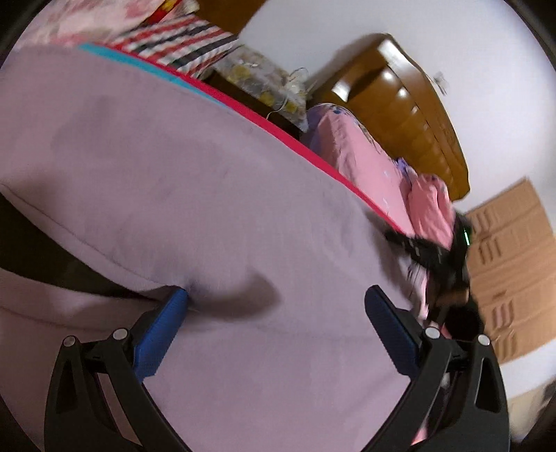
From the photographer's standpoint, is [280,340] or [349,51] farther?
[349,51]

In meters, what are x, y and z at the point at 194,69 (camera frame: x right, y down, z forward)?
(-0.319, -0.611, 0.613)

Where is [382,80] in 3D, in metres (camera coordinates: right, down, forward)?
(0.608, -0.847, 0.909)

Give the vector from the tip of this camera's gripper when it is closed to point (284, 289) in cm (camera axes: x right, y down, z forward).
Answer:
(0.7, 1.9, 5.5)

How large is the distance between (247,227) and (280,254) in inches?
1.55

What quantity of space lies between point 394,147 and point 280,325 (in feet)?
4.897

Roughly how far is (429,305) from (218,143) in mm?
385

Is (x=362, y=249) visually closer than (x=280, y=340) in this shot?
No

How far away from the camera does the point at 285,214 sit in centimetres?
22.2

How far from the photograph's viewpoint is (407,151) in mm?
1250

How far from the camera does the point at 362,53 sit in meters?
0.867

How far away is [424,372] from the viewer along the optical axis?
0.148ft

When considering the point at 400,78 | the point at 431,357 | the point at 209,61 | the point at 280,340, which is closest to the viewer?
the point at 431,357

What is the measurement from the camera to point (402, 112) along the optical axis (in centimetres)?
104.4

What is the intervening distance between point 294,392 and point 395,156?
1567 millimetres

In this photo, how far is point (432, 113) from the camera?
1.024 m

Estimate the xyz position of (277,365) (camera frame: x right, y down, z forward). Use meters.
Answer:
(0.001, 0.118, 0.157)

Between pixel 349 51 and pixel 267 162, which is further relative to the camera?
pixel 349 51

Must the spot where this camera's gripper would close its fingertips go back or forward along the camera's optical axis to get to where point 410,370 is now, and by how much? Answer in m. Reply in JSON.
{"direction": "back", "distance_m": 0.072}

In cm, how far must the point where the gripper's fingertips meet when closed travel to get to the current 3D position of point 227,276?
4.6

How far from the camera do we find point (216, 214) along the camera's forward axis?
17.5 centimetres

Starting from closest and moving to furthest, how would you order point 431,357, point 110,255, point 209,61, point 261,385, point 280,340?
point 431,357 → point 110,255 → point 261,385 → point 280,340 → point 209,61

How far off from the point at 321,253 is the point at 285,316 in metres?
0.082

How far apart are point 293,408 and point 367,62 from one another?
1.423m

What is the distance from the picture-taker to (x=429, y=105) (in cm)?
98.7

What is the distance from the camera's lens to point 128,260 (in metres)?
0.116

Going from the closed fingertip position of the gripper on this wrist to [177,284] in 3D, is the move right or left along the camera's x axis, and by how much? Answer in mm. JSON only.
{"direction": "left", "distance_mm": 68}
